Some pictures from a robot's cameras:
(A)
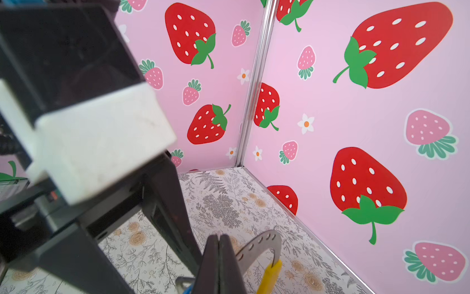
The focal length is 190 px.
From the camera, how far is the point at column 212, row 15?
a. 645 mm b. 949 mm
a
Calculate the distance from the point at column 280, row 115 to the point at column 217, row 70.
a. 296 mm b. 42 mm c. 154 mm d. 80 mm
a
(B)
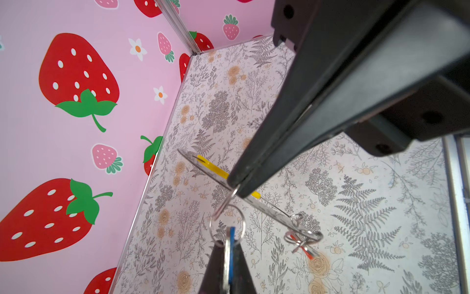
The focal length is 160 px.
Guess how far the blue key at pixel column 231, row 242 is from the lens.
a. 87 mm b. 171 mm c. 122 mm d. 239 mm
a
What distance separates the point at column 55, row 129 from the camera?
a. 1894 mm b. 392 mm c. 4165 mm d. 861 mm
b
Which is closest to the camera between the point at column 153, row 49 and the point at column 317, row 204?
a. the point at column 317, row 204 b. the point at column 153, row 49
a
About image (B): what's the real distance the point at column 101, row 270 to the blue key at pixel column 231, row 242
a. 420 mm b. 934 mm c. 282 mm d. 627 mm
d
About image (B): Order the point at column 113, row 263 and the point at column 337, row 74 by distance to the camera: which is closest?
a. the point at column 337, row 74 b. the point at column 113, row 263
a
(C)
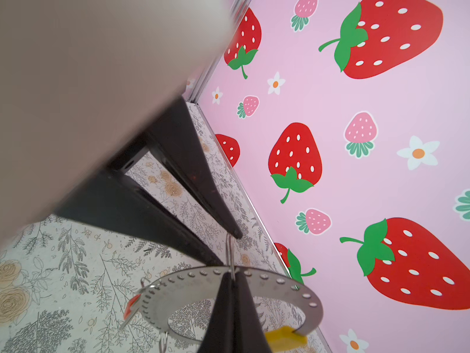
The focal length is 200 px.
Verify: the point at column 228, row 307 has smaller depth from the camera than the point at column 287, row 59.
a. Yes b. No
a
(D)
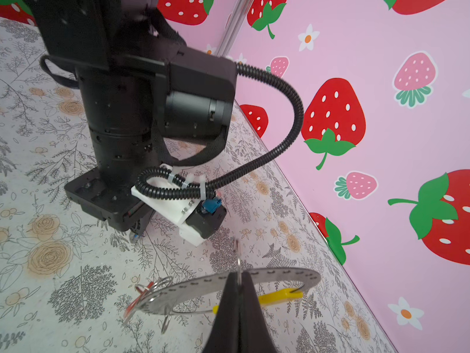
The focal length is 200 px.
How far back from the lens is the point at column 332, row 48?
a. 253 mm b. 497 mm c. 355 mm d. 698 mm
b
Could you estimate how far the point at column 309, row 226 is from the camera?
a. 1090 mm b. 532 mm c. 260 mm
b
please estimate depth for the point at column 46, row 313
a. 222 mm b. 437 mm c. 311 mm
a
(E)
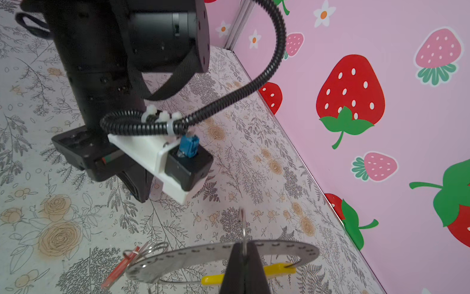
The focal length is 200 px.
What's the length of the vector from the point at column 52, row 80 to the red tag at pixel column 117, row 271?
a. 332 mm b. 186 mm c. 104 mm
a
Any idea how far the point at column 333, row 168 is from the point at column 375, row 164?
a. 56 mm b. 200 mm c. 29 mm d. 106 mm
d
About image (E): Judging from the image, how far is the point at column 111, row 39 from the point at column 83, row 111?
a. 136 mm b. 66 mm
b
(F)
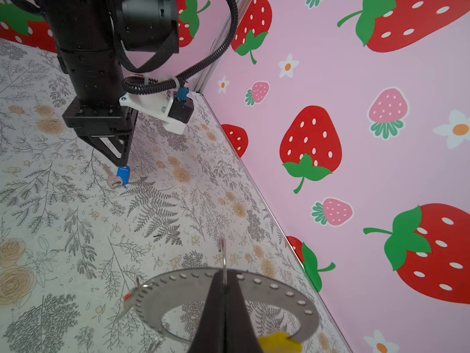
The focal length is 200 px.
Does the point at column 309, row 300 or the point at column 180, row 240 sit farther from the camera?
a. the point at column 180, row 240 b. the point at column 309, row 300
a
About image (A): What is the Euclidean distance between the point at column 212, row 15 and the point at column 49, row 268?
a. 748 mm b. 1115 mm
a
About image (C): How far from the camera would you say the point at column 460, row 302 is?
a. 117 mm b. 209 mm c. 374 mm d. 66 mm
c
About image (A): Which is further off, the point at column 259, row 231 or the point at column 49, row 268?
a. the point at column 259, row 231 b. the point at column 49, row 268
a
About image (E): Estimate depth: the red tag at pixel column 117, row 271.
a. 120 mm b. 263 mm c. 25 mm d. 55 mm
b
